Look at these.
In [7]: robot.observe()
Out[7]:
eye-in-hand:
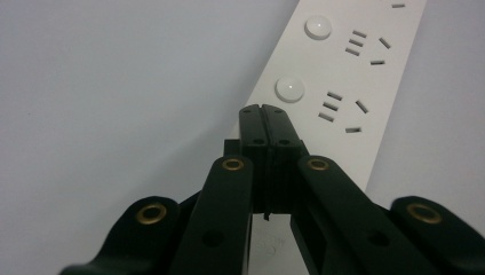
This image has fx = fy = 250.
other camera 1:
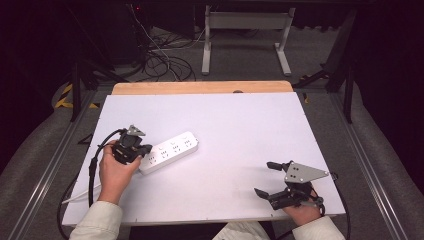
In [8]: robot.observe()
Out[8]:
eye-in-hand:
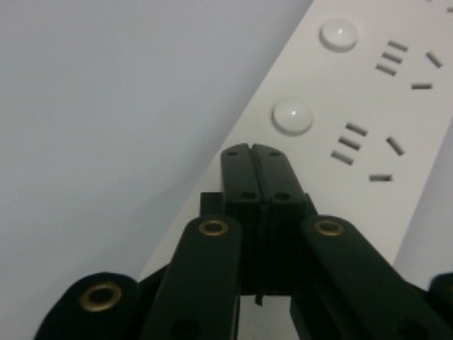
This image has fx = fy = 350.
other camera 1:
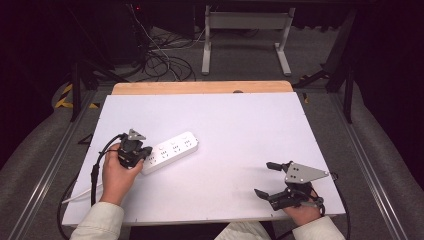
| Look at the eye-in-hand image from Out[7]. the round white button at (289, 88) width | 1.5 cm |
